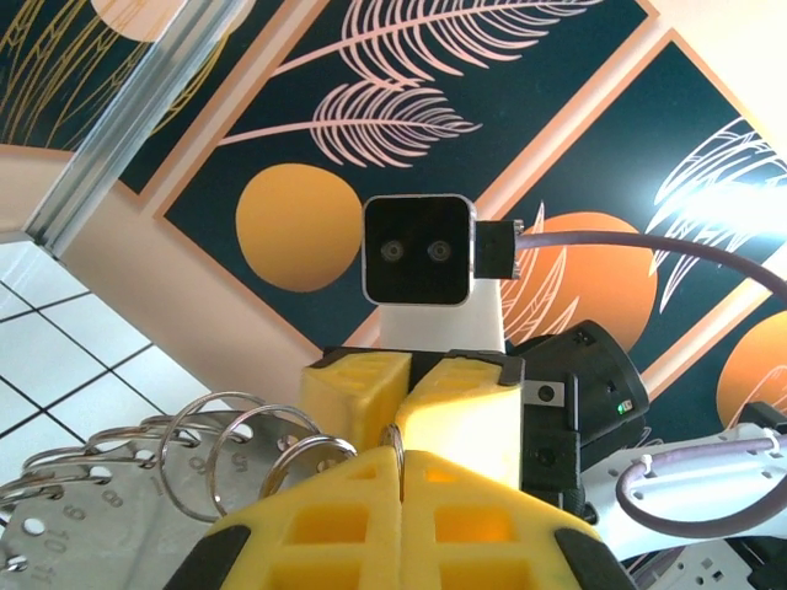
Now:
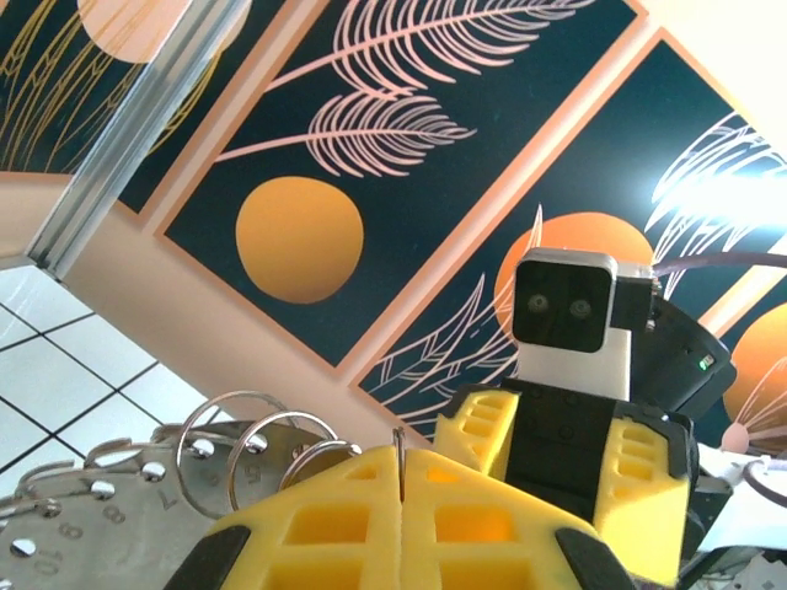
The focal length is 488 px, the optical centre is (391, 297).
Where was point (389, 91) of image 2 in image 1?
[395, 82]
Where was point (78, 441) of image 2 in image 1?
[68, 418]
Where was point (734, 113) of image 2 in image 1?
[740, 118]
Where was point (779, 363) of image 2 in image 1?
[773, 371]
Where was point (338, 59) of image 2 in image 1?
[346, 47]
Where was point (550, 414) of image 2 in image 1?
moved
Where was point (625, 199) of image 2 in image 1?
[627, 201]
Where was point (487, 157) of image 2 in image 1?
[491, 152]
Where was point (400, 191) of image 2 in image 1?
[402, 182]
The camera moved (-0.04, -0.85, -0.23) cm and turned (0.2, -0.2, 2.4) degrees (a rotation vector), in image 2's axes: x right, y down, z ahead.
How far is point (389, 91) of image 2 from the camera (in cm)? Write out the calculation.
Same point in image 1: (395, 82)
Lens distortion: small
Corrected for the turn = (395, 82) rotated by (-0.2, 0.2, -2.4) degrees = (388, 84)
Shift in y = 84 - 91 = -7 px, too small to triangulate
Depth by eye ~ 62.9 cm
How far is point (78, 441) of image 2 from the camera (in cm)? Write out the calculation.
Same point in image 1: (68, 418)
Lens distortion: small
Corrected for the turn = (68, 418) rotated by (-0.2, 0.2, -2.4) degrees = (76, 433)
Shift in y = 433 - 441 = -8 px, too small to triangulate
Depth by eye ~ 45.1 cm
